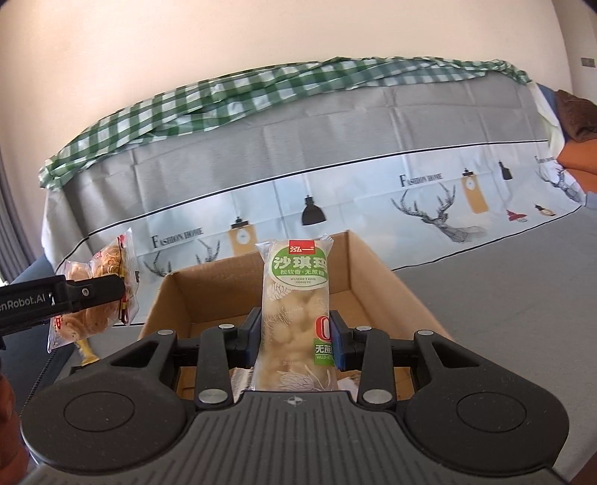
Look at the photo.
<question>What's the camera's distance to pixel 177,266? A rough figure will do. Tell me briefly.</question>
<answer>Pixel 177,266 is at a depth of 62 centimetres.</answer>
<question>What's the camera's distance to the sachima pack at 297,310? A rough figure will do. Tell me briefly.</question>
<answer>The sachima pack at 297,310 is at a depth of 13 centimetres.</answer>
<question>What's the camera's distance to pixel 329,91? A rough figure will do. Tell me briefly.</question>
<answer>Pixel 329,91 is at a depth of 59 centimetres.</answer>
